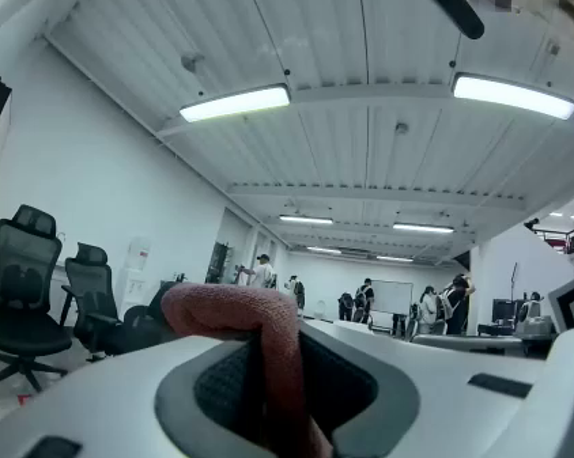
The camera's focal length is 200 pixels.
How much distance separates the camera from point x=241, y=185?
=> 13.6 ft.
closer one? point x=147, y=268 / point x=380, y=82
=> Point x=380, y=82.
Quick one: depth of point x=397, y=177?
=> 9.5 ft.
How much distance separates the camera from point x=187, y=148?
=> 10.1 ft.
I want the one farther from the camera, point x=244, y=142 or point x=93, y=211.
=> Point x=244, y=142.
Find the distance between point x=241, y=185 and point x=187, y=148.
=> 4.5 ft.
